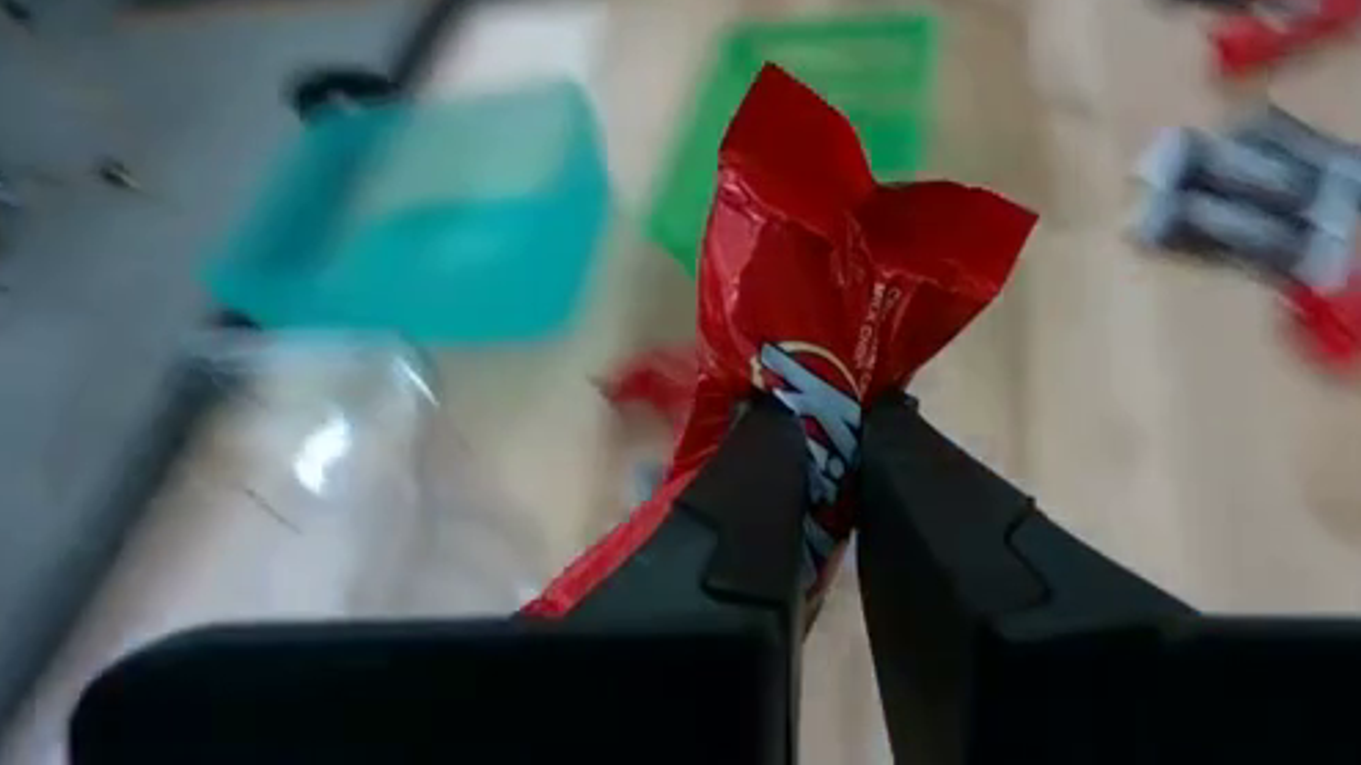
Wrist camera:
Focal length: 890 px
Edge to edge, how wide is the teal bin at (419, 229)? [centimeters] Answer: about 19.3 cm
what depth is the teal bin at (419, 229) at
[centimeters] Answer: about 51.3 cm
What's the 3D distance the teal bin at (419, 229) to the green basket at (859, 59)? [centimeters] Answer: about 26.6 cm
